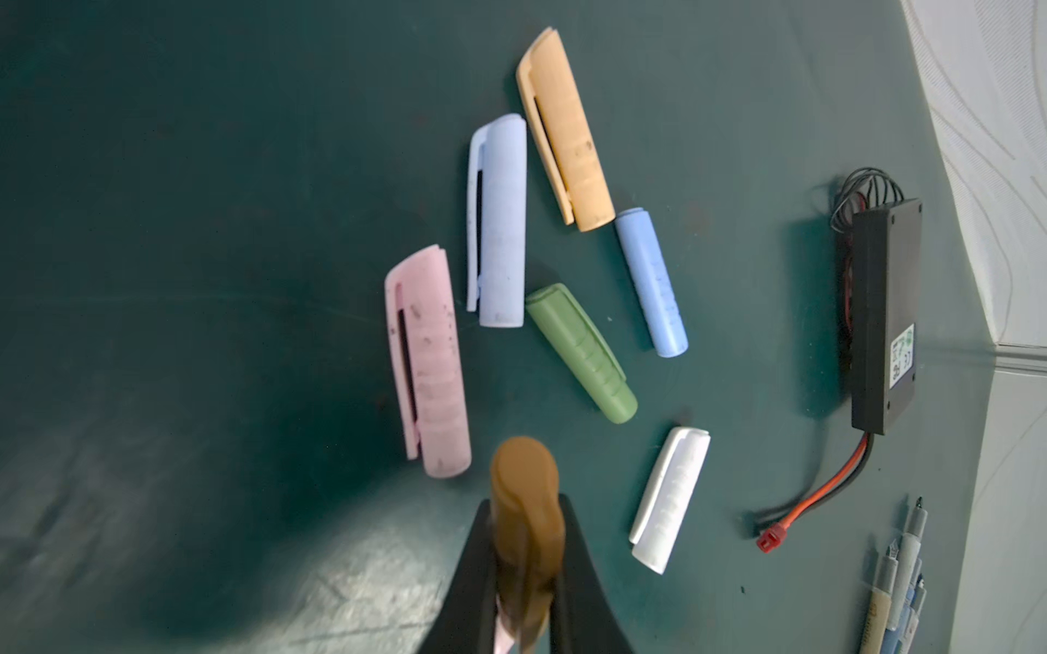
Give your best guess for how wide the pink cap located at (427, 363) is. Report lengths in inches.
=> 0.7 in.
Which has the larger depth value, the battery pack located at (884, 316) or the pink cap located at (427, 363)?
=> The battery pack.
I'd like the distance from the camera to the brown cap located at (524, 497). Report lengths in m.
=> 0.073 m.
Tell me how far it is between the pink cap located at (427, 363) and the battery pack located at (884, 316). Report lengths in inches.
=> 11.2 in.
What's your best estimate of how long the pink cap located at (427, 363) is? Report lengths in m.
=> 0.056 m.
